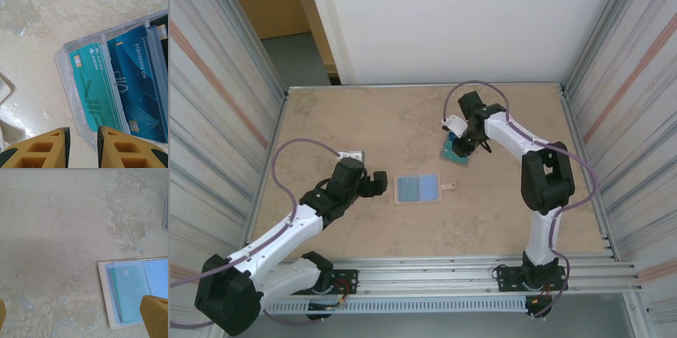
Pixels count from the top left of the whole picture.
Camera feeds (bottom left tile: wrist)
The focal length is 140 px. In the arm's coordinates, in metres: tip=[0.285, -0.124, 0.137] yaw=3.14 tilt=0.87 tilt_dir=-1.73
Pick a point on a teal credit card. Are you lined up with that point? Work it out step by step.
Teal credit card: pixel (127, 292)
Spot straight below the gripper: (56, 306)
Gap right in the picture: about 0.116 m
Gap up in the picture: about 0.023 m
Picture right, in the arm's axes = (cos(yaw), sin(yaw)) = (cos(3.14), sin(3.14)) = (-1.000, 0.002)
Picture up, in the arm's axes = (-sin(yaw), cos(yaw)) = (-0.002, -1.000)
Move = gap right * picture right + gap up * picture up = 0.116 * (-1.000, 0.002) + 0.023 * (-0.002, -1.000) = (-0.116, -0.023) m
Target = tip + move = (0.285, -0.124) + (-0.116, -0.023) = (0.169, -0.147) m
Distance to move = sqrt((-0.116)^2 + (-0.023)^2) = 0.118 m
Lined up (within 0.02 m)? 0.118 >= 0.02, so no
